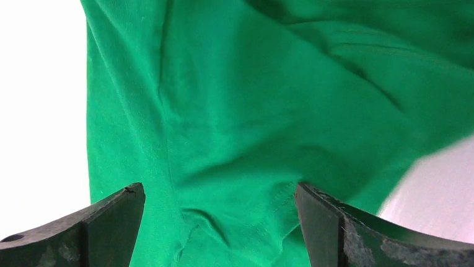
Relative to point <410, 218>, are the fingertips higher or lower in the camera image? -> The fingertips are higher in the camera image.
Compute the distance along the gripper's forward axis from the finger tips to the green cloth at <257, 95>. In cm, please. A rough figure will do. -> Still 4 centimetres.
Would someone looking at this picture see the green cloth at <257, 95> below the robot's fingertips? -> No.
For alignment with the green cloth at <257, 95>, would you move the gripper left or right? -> I'd say right.
